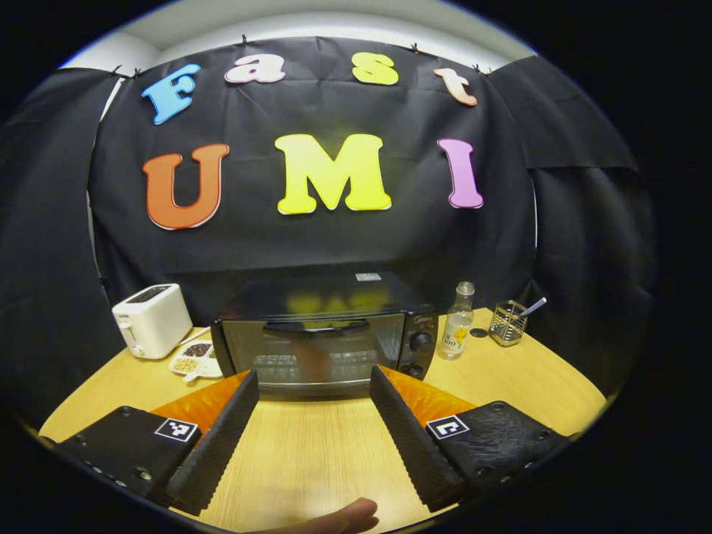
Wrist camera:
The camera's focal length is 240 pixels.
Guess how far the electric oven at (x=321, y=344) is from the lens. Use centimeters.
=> 31.1
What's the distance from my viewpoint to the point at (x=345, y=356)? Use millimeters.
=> 323
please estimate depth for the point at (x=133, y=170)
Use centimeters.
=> 45.4
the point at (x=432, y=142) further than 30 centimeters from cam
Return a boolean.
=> true
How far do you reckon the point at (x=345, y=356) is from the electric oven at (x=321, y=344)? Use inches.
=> 1.7
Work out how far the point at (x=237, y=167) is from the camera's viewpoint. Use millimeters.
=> 575
